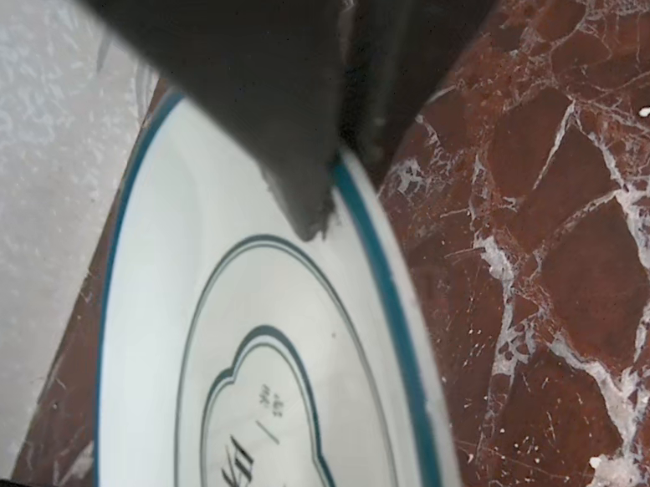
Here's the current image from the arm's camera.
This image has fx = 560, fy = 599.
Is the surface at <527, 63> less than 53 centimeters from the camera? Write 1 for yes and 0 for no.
1

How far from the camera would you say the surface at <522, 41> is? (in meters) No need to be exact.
0.38

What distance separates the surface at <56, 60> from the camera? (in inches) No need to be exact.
26

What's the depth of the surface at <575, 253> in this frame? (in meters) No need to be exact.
0.29

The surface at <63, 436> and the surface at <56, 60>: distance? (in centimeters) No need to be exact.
36

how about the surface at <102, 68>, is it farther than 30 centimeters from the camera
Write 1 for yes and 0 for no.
1

